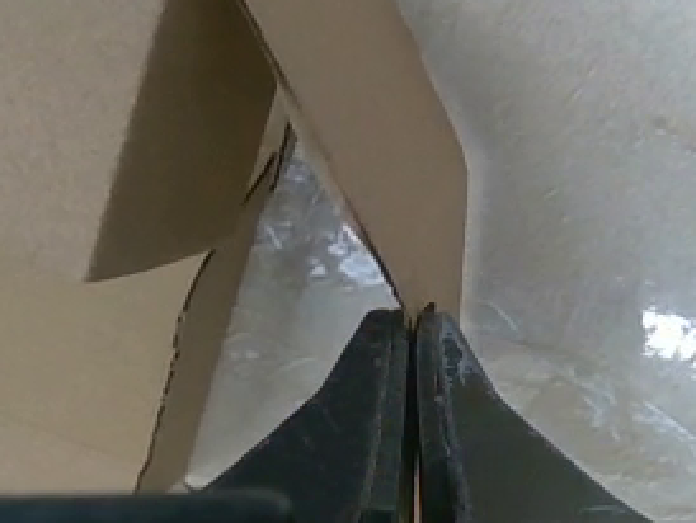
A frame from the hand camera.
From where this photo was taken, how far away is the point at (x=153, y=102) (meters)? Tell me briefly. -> Maybe 0.134 m.
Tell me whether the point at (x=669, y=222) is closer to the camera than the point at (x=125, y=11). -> No
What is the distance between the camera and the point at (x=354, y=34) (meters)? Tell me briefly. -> Close to 0.173 m.
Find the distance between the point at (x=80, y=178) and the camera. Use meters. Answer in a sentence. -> That's 0.133 m.
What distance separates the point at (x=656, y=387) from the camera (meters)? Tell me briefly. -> Close to 0.229 m.
